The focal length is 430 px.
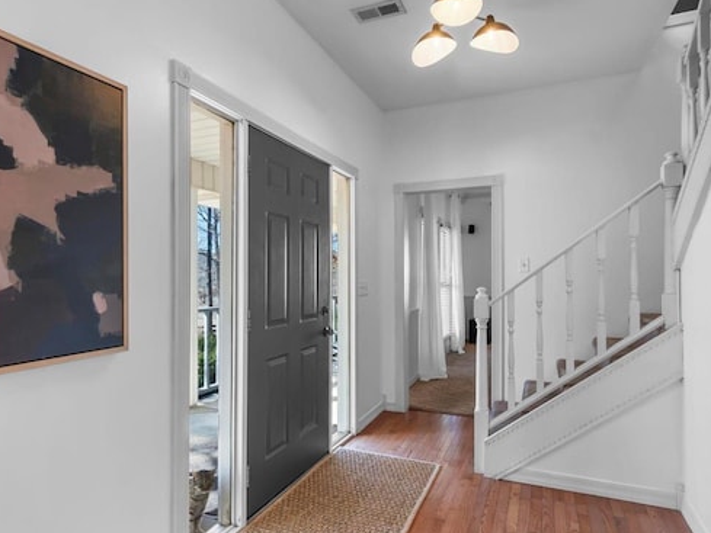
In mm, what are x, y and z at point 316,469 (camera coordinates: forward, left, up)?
(2707, 239, -1274)

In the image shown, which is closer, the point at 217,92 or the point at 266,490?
the point at 217,92

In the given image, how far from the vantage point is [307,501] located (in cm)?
232

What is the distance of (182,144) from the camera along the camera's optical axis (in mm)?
1749

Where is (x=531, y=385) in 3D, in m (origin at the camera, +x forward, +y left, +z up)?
(3.00, -1.26, -0.85)

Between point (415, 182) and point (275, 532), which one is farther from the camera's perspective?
point (415, 182)

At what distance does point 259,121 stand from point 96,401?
4.80ft

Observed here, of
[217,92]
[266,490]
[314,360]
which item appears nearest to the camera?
[217,92]

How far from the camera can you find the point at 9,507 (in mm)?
1214

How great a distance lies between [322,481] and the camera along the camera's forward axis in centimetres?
255

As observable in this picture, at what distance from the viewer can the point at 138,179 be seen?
62.2 inches

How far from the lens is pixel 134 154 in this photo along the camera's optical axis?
1.56m

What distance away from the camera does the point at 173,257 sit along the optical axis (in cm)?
171

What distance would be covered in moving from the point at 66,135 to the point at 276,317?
1343mm

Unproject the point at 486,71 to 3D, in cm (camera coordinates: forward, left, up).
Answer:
(314, -98, 145)

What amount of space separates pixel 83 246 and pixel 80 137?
1.10ft

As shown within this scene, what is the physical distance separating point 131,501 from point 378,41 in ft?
9.04

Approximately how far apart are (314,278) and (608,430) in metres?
1.92

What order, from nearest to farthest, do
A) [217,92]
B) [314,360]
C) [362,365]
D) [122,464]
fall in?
[122,464], [217,92], [314,360], [362,365]

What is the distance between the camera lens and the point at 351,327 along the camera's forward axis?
3313 millimetres

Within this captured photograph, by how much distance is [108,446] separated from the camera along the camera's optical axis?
1471mm

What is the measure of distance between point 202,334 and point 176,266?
3.08 metres

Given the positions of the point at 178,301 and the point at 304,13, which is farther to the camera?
the point at 304,13
